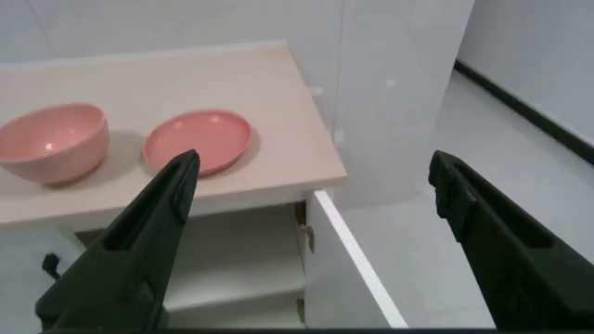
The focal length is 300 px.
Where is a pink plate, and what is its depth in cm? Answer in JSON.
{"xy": [213, 131], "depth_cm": 51.3}
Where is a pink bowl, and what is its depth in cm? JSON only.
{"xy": [54, 140], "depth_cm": 47.2}
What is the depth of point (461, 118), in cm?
173.4
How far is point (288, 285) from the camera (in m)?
0.68
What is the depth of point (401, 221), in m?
1.27
